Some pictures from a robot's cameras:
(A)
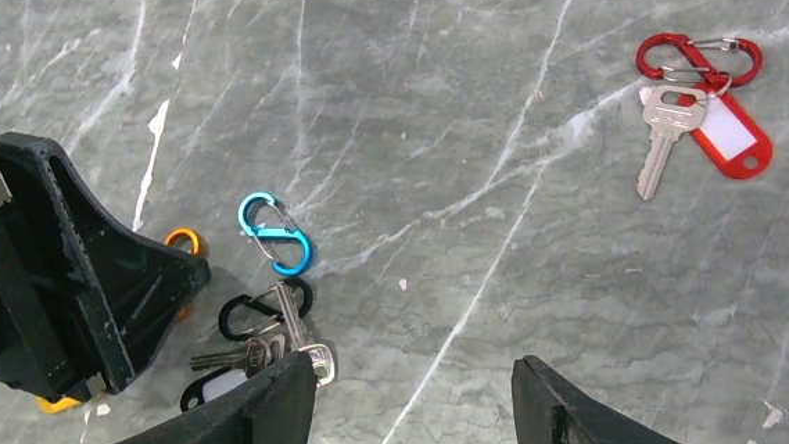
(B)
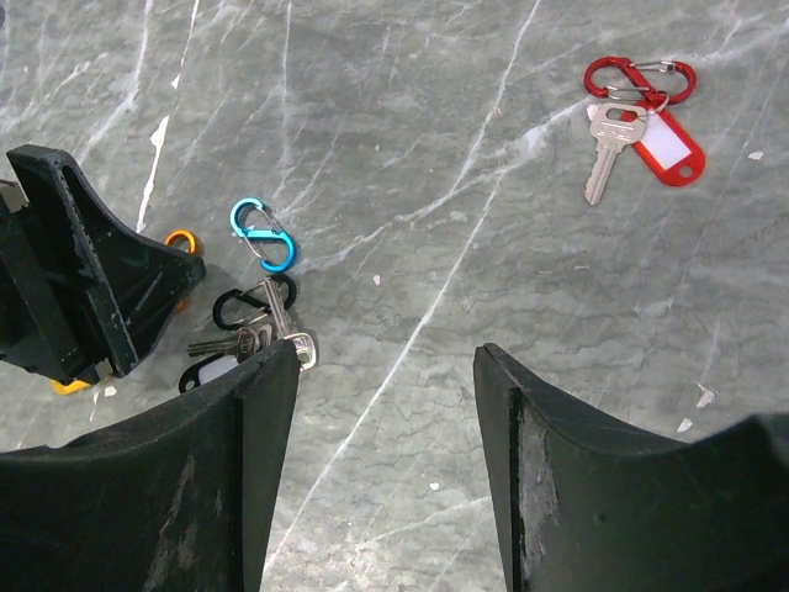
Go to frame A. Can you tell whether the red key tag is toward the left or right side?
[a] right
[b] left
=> [a]
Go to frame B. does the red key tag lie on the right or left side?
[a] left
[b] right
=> [b]
